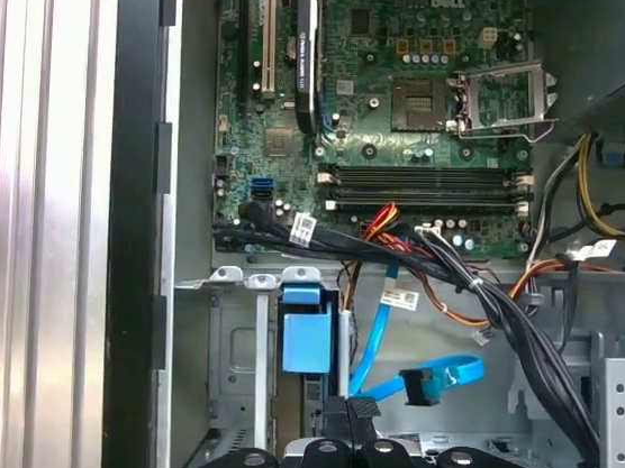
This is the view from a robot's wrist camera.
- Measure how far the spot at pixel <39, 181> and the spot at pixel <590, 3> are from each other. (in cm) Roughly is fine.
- Somewhere around 43 centimetres.
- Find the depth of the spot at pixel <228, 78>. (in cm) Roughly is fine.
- 36 centimetres, roughly.
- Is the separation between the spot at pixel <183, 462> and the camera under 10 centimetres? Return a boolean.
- false
